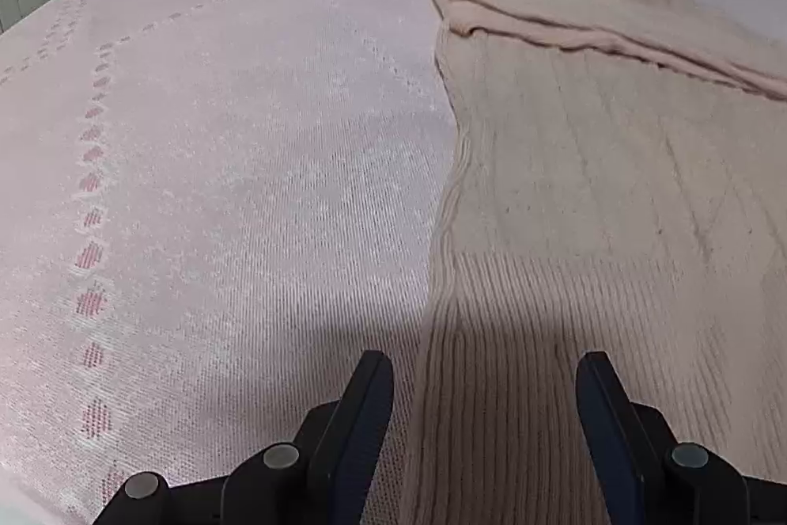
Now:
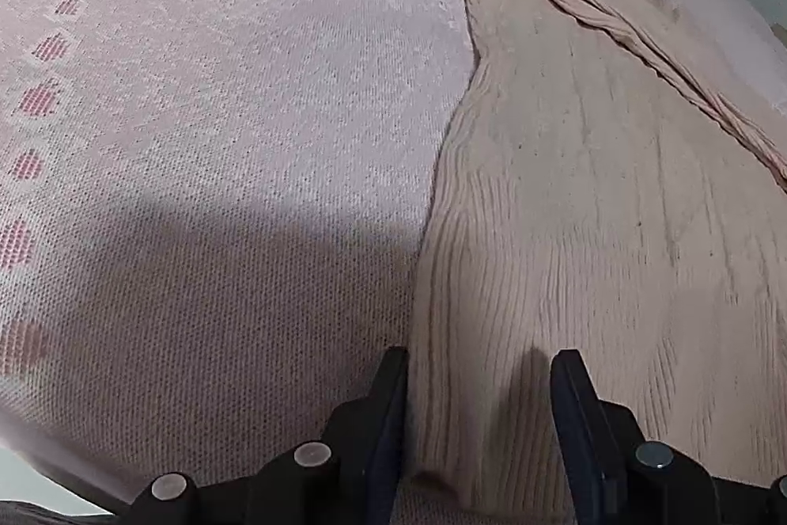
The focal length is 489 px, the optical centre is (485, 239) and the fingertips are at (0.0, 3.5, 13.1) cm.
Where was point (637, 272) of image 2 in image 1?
[665, 284]
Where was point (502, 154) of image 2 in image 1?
[486, 225]
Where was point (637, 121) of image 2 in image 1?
[641, 127]
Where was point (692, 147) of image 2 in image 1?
[709, 130]
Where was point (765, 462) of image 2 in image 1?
out of view
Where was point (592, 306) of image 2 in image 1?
[616, 337]
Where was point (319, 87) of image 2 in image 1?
[313, 219]
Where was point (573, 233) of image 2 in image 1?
[583, 272]
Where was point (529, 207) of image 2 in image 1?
[528, 265]
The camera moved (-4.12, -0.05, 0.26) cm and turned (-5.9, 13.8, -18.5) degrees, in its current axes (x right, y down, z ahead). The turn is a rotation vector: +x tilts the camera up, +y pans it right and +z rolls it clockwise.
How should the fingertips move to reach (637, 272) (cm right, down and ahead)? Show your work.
Same point in image 1: (665, 284)
Lens distortion: small
Without the rotation = (665, 284) rotated by (5.9, -13.8, 18.5) degrees = (527, 266)
Disparity in x = 527 − 637 = -110 px
Pixels from centre = 527 − 485 = 42 px
Depth = (focal length × move right − pixels from centre × move ahead) / disparity = (489 × (-4.12) − 42 × 0.26) / (-110) = (-2014.68 − 10.92) / (-110) = -2025.6 / (-110) = 18.4 cm
Right of the camera ≈ 5.9 cm
Down from the camera ≈ 1.3 cm
From the fingertips = (right, down, depth) − fingertips = (5.9, 1.3, 18.4) − (0.0, 3.5, 13.1) = (5.9, -2.2, 5.3) cm
Between the fingers? no
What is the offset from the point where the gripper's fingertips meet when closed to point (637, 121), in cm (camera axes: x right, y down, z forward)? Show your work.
Same point in image 1: (641, 127)
Lens distortion: small
Without the rotation = (641, 127) rotated by (5.9, -13.8, 18.5) degrees = (556, 117)
Disparity in x = 556 − 637 = -81 px
Pixels from centre = 556 − 485 = 71 px
Depth = (focal length × move right − pixels from centre × move ahead) / disparity = (489 × (-4.12) − 71 × 0.26) / (-81) = (-2014.68 − 18.46) / (-81) = -2033.14 / (-81) = 25.1 cm
Right of the camera ≈ 8.3 cm
Down from the camera ≈ -6.4 cm
From the fingertips = (right, down, depth) − fingertips = (8.3, -6.4, 25.1) − (0.0, 3.5, 13.1) = (8.3, -9.9, 12.0) cm
Between the fingers? no
